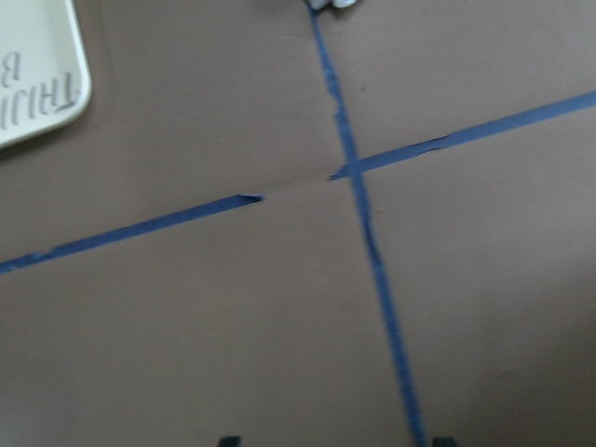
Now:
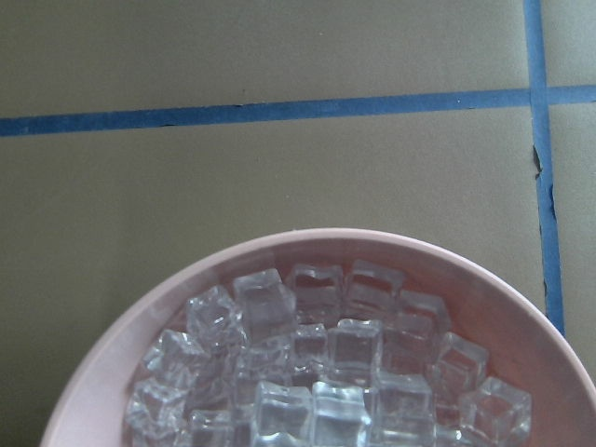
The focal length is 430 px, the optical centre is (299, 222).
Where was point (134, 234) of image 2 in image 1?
[535, 215]
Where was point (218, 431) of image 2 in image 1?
out of view
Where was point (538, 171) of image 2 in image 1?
out of view
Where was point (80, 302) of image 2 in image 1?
[502, 271]
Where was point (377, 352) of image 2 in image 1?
out of view
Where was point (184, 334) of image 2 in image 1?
out of view
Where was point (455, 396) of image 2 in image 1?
out of view
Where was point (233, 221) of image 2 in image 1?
out of view
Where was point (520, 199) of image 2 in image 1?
out of view
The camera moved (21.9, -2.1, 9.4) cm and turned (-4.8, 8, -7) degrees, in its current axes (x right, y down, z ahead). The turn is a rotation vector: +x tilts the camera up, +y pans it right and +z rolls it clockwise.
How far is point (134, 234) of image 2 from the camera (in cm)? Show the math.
Match in image 1: (535, 215)
Lens distortion: small
Corrected for the turn = (535, 215) rotated by (4.8, -8, 7) degrees = (464, 204)
Parallax in x = 464 - 134 = 330 px
Pixels from centre = 464 - 299 = 165 px
Depth = (focal length * move right - pixels from centre * move ahead) / parallax = (430 * 21.9 - 165 * 9.4) / 330 = (9417 - 1551) / 330 = 7866 / 330 = 23.8 cm
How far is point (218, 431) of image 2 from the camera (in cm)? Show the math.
Match in image 1: out of view, so can't triangulate
Depth ≈ 18.8 cm
